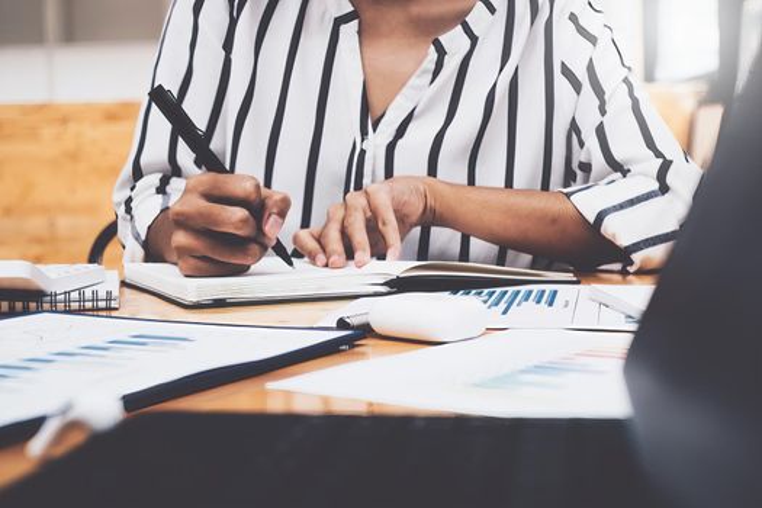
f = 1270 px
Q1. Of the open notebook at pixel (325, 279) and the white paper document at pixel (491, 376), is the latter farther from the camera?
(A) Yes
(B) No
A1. B

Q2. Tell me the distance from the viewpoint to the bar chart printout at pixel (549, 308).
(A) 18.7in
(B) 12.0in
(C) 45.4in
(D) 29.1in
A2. D

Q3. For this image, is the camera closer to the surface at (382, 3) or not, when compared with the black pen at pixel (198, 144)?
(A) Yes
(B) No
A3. B

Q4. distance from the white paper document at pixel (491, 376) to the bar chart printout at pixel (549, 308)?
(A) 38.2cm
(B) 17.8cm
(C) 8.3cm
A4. B

